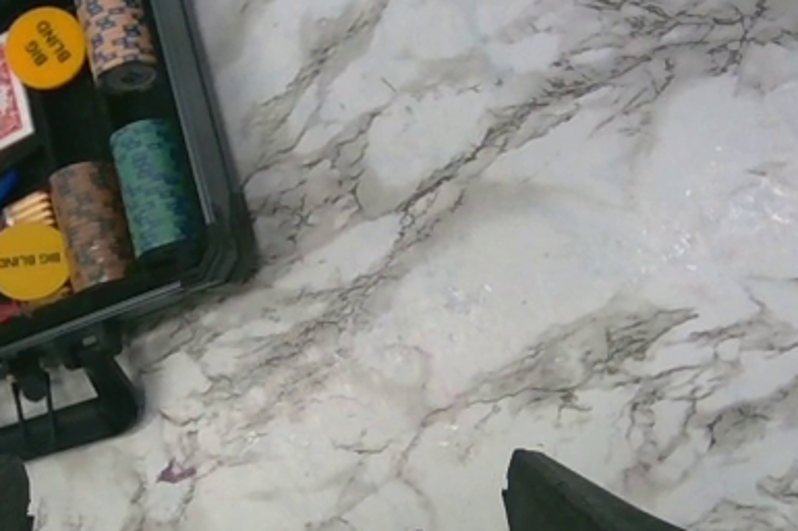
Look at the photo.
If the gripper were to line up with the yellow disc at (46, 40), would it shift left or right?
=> Left.
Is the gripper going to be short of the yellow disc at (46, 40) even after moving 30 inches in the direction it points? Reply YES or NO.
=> NO.
